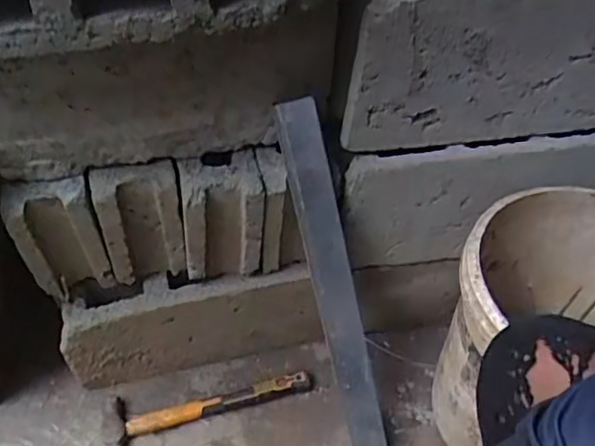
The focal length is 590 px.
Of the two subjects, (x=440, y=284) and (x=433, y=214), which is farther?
(x=440, y=284)

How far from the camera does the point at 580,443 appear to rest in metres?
0.343

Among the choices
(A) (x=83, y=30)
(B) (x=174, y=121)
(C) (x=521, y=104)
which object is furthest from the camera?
(C) (x=521, y=104)

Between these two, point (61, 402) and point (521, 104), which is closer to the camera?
point (521, 104)

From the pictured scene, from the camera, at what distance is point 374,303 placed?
0.932 meters

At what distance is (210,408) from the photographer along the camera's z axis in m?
0.896

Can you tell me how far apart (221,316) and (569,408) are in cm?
57.8

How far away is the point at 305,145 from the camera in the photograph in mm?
686

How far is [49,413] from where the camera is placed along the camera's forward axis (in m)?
0.910

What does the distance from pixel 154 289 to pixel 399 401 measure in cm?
42.5

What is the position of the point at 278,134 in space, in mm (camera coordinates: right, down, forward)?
(-22, -104, 690)

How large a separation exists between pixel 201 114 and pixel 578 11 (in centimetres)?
43.8

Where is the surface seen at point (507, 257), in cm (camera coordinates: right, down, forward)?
(30.2, 5.0, 85.3)

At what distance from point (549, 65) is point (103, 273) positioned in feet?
2.043

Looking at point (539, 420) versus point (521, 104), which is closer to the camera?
point (539, 420)

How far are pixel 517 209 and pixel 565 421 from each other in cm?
47.5

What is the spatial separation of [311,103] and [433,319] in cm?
50.1

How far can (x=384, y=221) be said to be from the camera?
0.788 meters

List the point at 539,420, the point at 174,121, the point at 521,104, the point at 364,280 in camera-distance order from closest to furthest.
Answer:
the point at 539,420, the point at 174,121, the point at 521,104, the point at 364,280

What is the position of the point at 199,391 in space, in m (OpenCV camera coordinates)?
(-0.157, 0.269, 0.939)

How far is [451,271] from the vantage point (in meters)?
0.917

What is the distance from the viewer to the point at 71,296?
822mm

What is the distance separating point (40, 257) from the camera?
28.68 inches
